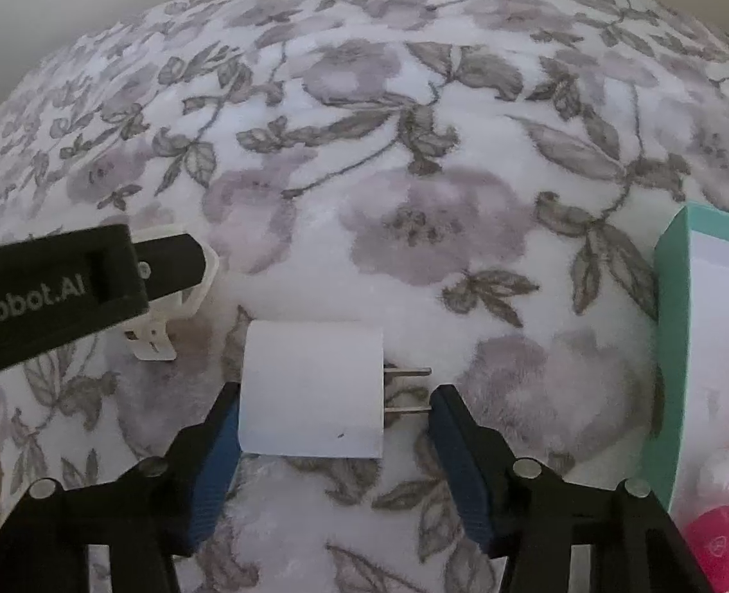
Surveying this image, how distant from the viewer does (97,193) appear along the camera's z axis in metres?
0.20

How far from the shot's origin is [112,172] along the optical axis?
8.06 inches

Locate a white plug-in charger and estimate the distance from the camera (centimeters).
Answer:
[313,390], 10.7 centimeters

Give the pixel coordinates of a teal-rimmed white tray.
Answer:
[676,348]

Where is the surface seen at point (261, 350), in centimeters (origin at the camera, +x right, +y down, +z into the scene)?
(-3.1, 1.6, 11.5)

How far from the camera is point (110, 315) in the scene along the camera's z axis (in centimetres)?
6.2

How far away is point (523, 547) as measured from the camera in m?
0.05

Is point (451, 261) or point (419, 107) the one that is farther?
point (419, 107)

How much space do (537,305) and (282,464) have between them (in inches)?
4.18

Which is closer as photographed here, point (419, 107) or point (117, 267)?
point (117, 267)

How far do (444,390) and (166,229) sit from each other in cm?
11.8

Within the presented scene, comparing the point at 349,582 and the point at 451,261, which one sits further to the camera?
the point at 451,261

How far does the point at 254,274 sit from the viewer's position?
15.9 centimetres

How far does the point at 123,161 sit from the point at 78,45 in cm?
45.2

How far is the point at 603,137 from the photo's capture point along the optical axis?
15.4 centimetres

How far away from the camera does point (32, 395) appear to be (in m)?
0.16

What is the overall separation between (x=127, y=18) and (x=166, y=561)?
61.5 centimetres

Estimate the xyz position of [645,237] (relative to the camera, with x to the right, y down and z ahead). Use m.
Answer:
(0.118, -0.024, 0.133)

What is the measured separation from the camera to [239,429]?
105 mm
